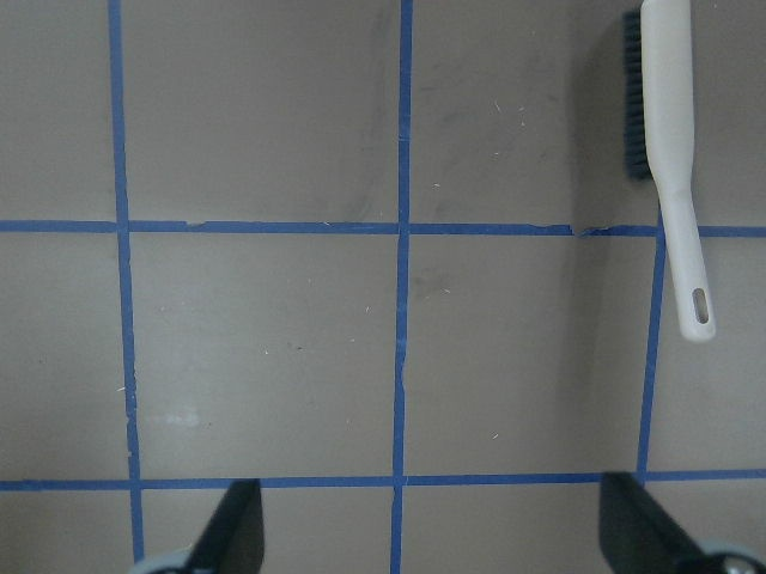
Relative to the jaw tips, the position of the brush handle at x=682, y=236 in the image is higher.
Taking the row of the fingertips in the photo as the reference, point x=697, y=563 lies below it.
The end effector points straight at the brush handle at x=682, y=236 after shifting 22 cm right and 7 cm up.
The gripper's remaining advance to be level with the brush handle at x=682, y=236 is 28 cm.
